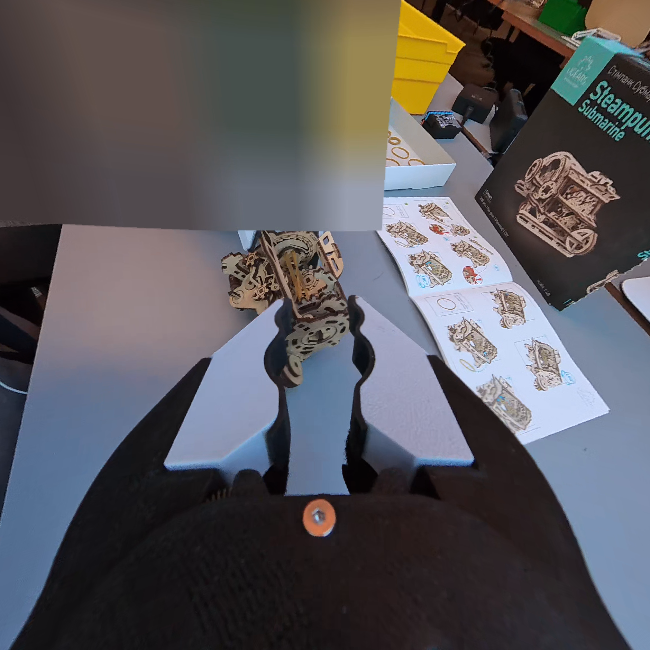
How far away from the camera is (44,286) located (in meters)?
0.341

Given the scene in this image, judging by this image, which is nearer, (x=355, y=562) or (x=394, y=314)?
(x=355, y=562)

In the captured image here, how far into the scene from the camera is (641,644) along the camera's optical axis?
17.2cm

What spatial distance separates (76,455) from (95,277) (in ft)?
0.446

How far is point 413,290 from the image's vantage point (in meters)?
0.283

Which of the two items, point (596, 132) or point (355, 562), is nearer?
point (355, 562)

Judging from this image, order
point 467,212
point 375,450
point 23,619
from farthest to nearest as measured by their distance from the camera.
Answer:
point 467,212 → point 23,619 → point 375,450

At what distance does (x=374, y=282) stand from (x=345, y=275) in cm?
3.1

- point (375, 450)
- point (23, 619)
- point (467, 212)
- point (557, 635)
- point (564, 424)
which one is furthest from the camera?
point (467, 212)

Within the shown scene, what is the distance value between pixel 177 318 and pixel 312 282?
0.393 feet

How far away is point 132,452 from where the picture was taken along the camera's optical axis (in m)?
0.065

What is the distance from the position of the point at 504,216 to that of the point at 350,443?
1.145 ft

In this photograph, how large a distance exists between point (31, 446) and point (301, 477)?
16.0 cm

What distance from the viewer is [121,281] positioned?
22.9 cm

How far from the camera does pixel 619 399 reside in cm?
26.6

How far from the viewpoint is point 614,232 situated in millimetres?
253

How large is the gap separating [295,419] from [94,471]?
0.397 feet

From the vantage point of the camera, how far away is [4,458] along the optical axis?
0.172 meters

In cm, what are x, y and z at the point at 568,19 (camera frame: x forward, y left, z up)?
(147.4, -129.8, 162.6)

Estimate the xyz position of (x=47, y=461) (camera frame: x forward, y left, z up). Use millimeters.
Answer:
(162, 160, -79)

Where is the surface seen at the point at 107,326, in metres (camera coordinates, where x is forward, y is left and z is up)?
(0.208, 0.162, -0.001)

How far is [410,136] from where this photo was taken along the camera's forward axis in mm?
436
